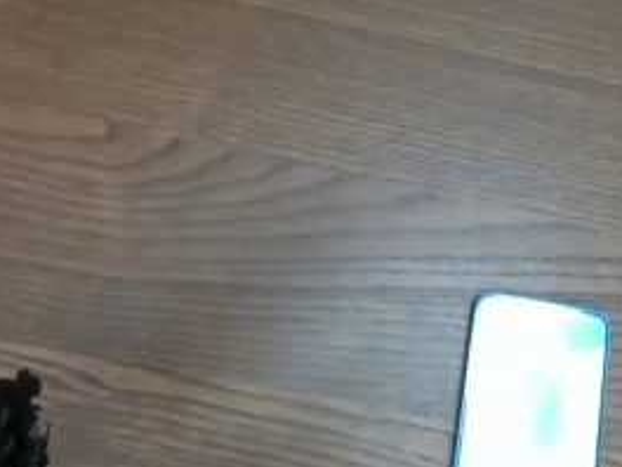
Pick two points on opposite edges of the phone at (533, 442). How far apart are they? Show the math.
True span: about 7.4 cm
Edge pixels: (459, 433), (597, 451)
Span in pixels = sqrt((597 - 459)^2 + (451 - 433)^2) = 139 px
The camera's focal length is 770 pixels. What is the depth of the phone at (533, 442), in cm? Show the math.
Depth = focal length * true span / span in pixels = 770 * 7.4 / 139 = 41.0 cm
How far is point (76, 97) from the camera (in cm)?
42.2
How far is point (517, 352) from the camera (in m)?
0.41
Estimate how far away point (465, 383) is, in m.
0.40
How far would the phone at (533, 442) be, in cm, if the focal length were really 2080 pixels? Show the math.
Depth = focal length * true span / span in pixels = 2080 * 7.4 / 139 = 110.7 cm
